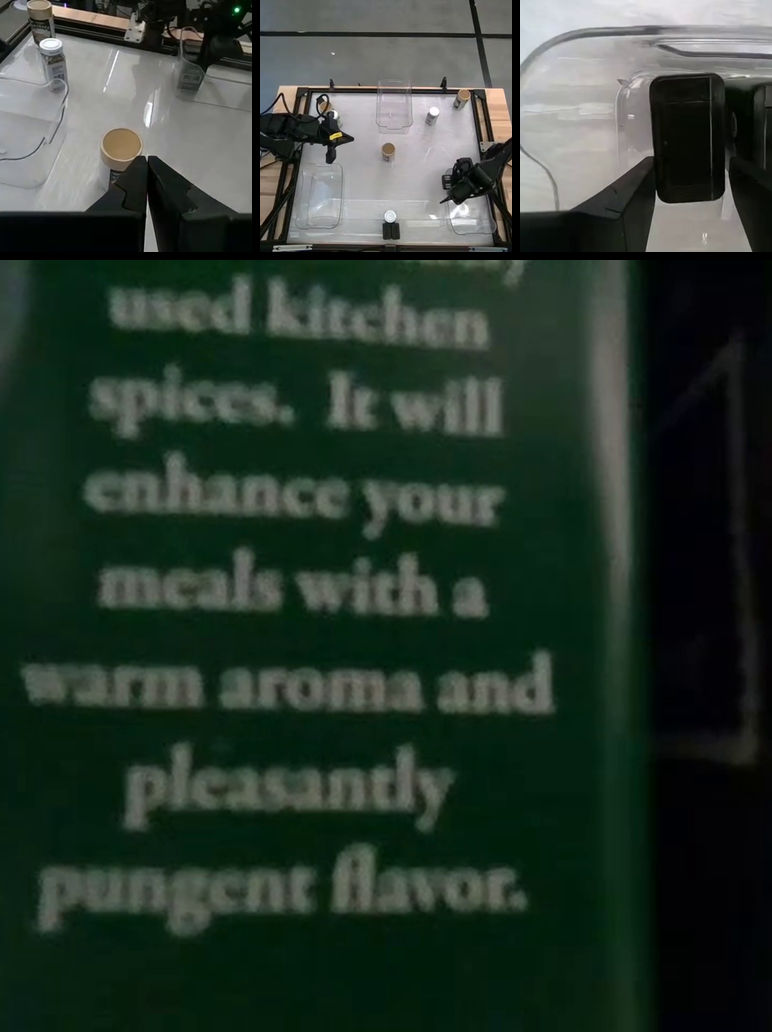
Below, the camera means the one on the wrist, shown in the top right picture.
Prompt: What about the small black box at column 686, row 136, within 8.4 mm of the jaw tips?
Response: No

